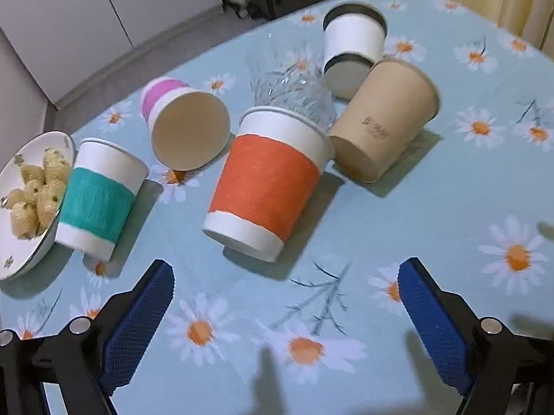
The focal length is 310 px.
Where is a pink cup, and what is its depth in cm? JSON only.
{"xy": [186, 120], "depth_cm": 24.7}
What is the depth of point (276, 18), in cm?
111.5
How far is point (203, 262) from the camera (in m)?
0.23
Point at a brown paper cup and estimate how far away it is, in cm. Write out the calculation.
Location: (396, 100)
Opposite edges: (354, 96), (408, 143)
Size in pixels = sqrt((408 - 354)^2 + (143 - 96)^2) = 72 px
Physical size ≈ 5.5 cm
Distance = focal length * physical size / size in pixels = 310 * 5.5 / 72 = 23.7 cm
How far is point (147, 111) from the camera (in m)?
0.26
